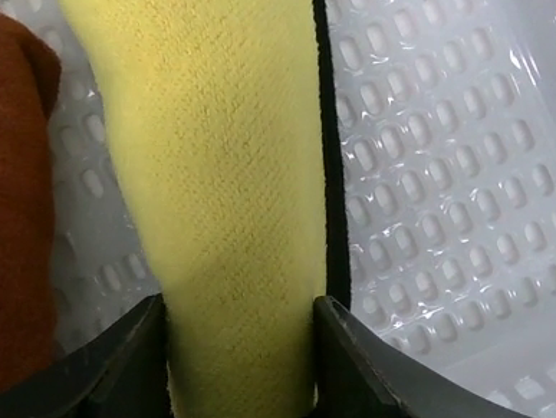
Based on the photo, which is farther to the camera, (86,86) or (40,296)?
(86,86)

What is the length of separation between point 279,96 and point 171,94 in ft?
0.078

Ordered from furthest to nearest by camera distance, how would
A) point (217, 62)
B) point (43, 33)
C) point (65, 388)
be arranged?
point (43, 33), point (217, 62), point (65, 388)

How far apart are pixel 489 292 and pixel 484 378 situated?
1.17 inches

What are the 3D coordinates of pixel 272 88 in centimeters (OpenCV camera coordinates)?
(-0.1, -2.6, 12.7)

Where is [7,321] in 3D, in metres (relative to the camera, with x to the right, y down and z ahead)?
(-0.071, 0.029, 0.142)

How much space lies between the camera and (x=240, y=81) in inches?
4.85

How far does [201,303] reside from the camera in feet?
0.421

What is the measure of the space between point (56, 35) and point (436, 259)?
0.144 metres

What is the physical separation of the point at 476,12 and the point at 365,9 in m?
0.035

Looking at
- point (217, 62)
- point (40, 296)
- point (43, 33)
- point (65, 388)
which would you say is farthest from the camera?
point (43, 33)

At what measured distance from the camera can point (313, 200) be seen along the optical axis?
0.138 meters

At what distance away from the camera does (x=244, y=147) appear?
12.5cm

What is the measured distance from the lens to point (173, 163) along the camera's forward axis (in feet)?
0.407

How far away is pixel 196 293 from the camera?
12.8 centimetres

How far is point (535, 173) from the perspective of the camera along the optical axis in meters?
0.187

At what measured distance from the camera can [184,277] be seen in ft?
0.421

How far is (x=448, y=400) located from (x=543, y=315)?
12.7cm

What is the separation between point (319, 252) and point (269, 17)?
0.184ft

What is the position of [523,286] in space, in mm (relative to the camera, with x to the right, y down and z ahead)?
(81, 26, 190)

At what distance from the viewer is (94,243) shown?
18.8cm

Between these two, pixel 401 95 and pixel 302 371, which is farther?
pixel 401 95

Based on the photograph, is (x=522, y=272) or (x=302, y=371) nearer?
(x=302, y=371)
